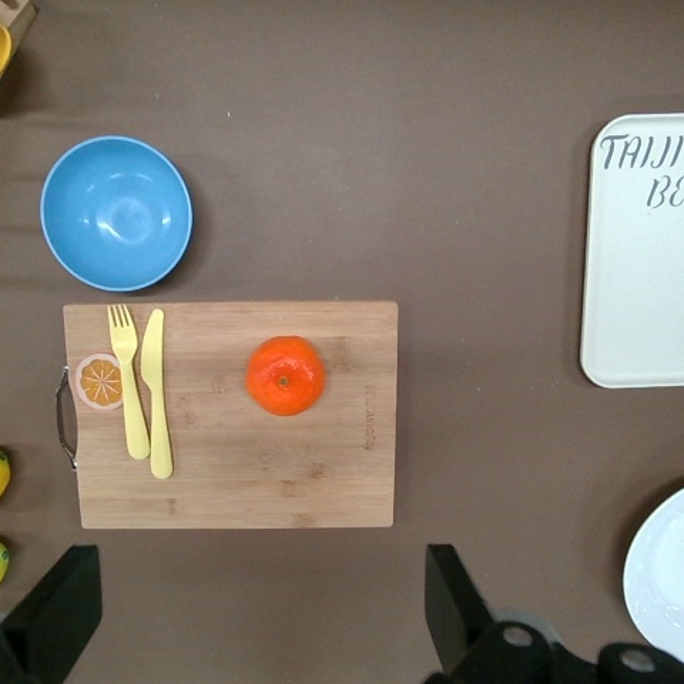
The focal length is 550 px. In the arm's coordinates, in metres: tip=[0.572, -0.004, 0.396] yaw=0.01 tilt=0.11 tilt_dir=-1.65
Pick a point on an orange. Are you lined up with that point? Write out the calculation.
Orange: at (287, 376)
Going straight down, the gripper lands at: (291, 340)
Error right in the picture ~ -0.004 m
Error up in the picture ~ -0.028 m
Picture right, in the arm's axes = (cos(yaw), sin(yaw)) = (cos(0.01), sin(0.01)) = (1.000, 0.010)
Picture up, in the arm's axes = (-sin(yaw), cos(yaw)) = (-0.010, 1.000)
Move = error right * picture right + error up * picture up = -0.004 * (1.000, 0.010) + (-0.028) * (-0.010, 1.000) = (-0.004, -0.028) m
New position = tip + move = (0.572, -0.004) + (-0.004, -0.028) = (0.568, -0.032) m
Distance to move = sqrt((-0.004)**2 + (-0.028)**2) = 0.028 m
Lined up (within 0.02 m)? 0.028 >= 0.02, so no
